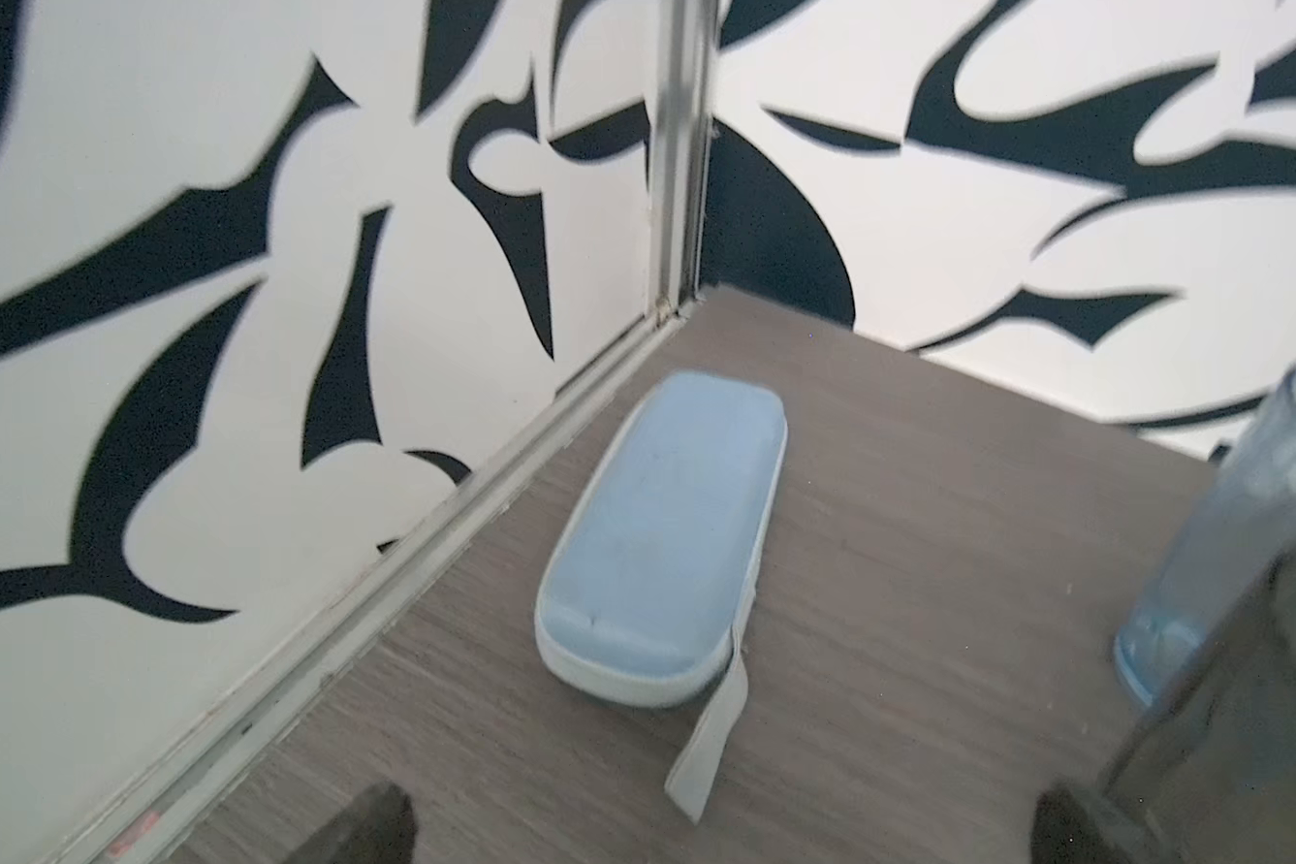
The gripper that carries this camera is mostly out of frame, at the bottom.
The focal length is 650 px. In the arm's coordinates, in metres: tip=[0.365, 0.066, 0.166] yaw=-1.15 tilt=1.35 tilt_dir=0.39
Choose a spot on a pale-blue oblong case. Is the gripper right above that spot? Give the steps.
Pale-blue oblong case: at (662, 542)
Going straight down, the gripper lands: below the picture
Gap right in the picture ≈ -0.007 m
Gap up in the picture ≈ 0.148 m
Picture right, in the arm's axes = (cos(yaw), sin(yaw)) = (cos(-1.15), sin(-1.15)) = (0.408, -0.913)
Picture up, in the arm's axes = (-sin(yaw), cos(yaw)) = (0.913, 0.408)
Move = gap right × picture right + gap up × picture up = -0.007 × (0.408, -0.913) + 0.148 × (0.913, 0.408) = (0.132, 0.067) m
New position = tip + move = (0.365, 0.066) + (0.132, 0.067) = (0.497, 0.133) m
Distance to move = √(0.132² + 0.067²) = 0.148 m
Lined up (within 0.02 m)? 0.148 ≥ 0.02, so no
